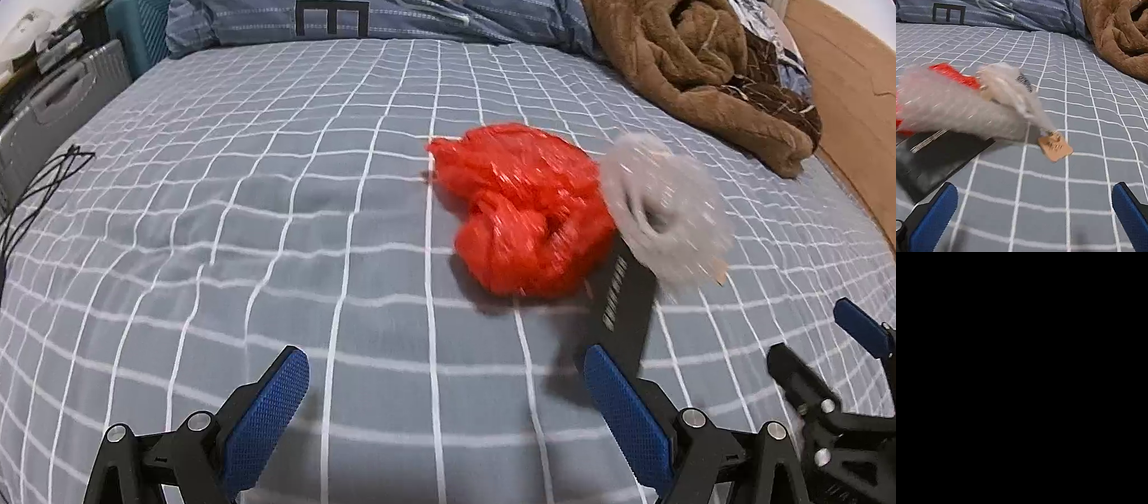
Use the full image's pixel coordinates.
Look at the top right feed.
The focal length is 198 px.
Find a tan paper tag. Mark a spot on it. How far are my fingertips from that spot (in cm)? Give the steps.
Where the fingertips would meet: at (1038, 185), depth ≈ 12.9 cm
Tan paper tag: at (1055, 146), depth ≈ 23.4 cm
Ahead = object depth − fingertip depth = 23.4 − 12.9 = 10.5 cm
Right of the fingertips ≈ 2.2 cm
Down from the fingertips ≈ -1.9 cm
Distance = √(ahead² + right² + down²) = √(10.5² + 2.2² + (-1.9)²) = 10.9 cm
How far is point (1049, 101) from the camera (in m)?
0.31
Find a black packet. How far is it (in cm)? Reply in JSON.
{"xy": [936, 163], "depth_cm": 18.1}
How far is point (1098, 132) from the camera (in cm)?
26.9
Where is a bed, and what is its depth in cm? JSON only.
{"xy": [1095, 195], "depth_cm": 19.4}
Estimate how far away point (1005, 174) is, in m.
0.20
